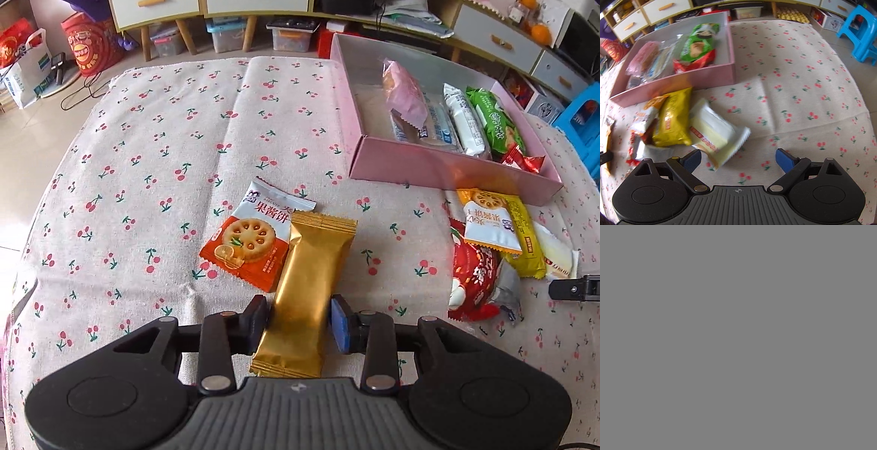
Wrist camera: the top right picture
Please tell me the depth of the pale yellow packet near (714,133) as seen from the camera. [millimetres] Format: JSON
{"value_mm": 151}
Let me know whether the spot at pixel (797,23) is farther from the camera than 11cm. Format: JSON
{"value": true}
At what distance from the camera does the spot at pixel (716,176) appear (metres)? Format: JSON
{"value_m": 0.148}
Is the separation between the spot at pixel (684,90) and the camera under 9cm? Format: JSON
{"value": false}
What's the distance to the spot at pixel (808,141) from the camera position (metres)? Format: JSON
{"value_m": 0.155}
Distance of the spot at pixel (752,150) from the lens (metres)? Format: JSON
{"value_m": 0.157}
